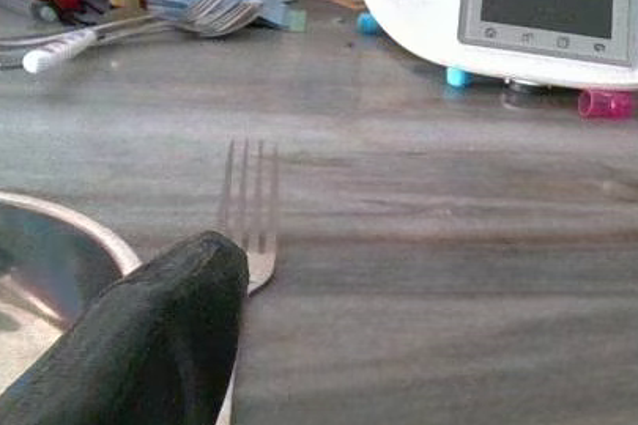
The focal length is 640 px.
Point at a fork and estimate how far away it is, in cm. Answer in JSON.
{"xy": [246, 213], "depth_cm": 26.7}
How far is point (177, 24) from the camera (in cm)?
46.1
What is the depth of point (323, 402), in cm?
18.5
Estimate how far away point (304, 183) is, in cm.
29.8
